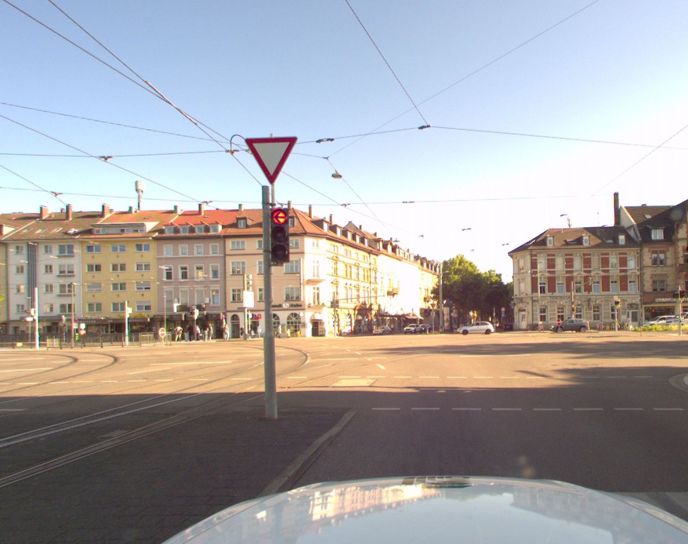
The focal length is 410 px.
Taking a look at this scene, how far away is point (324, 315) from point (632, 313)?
4315 cm

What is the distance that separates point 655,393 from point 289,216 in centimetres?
767

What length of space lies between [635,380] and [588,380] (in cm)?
114

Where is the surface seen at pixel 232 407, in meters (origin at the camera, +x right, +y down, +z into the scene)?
(-1.83, 2.32, 7.46)

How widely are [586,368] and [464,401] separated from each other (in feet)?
20.0

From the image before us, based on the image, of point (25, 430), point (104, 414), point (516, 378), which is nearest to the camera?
point (25, 430)

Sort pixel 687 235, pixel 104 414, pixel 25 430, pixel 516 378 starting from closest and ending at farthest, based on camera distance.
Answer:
pixel 25 430
pixel 104 414
pixel 516 378
pixel 687 235

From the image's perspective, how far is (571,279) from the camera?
52240 mm

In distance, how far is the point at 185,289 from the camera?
6438 centimetres

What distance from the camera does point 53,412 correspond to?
796cm

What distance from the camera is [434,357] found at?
51.7 feet

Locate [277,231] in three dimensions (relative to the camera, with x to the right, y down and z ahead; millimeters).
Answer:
(-916, -578, 6722)

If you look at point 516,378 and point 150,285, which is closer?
point 516,378

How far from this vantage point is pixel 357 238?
74971 mm

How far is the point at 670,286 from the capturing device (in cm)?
4898

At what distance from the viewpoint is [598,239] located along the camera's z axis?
53480 mm

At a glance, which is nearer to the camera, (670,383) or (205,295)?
(670,383)

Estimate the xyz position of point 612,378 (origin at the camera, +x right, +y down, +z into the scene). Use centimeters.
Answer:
(662, 256, 894)

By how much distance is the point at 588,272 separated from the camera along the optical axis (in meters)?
51.8

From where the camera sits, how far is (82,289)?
6764 cm

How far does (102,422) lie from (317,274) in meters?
54.8

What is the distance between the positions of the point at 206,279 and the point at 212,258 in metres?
3.13

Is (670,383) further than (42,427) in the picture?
Yes
